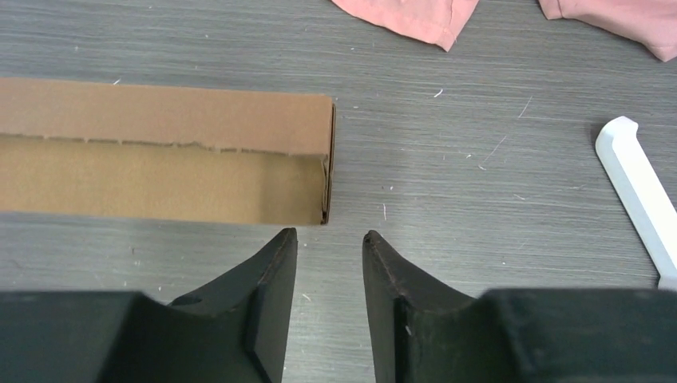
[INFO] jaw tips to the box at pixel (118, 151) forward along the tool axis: 3.6 centimetres
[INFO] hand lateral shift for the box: 9.7 centimetres left
